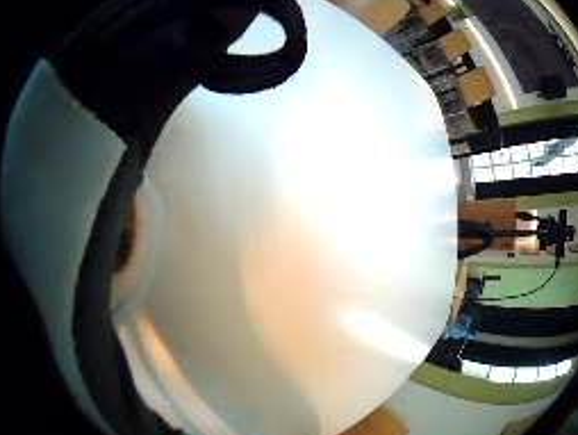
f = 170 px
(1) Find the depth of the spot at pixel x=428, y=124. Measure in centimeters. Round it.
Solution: The spot at pixel x=428, y=124 sits about 25 cm away.
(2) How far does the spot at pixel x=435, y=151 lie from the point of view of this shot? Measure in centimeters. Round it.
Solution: Close to 25 cm.
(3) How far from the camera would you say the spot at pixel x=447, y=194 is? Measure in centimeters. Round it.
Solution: Depth: 28 cm.
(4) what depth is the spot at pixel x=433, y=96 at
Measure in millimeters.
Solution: It's 296 mm away.
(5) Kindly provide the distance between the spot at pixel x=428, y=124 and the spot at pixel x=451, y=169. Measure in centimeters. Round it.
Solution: ~17 cm
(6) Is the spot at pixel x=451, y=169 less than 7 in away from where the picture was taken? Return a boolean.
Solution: False
